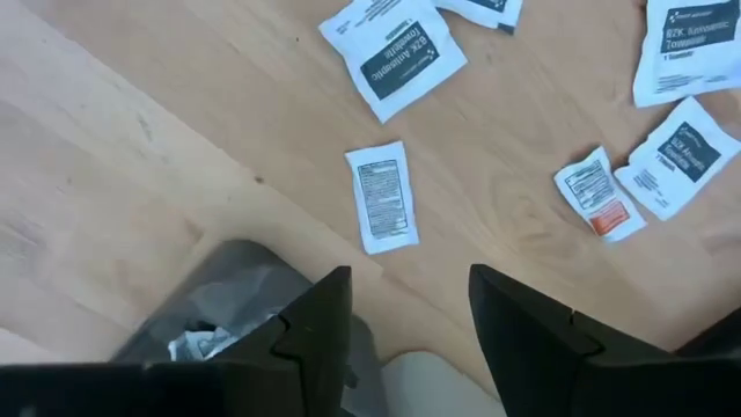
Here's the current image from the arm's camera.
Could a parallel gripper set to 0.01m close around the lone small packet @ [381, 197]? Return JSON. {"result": false}
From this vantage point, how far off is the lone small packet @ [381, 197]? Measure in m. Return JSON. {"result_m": 0.211}
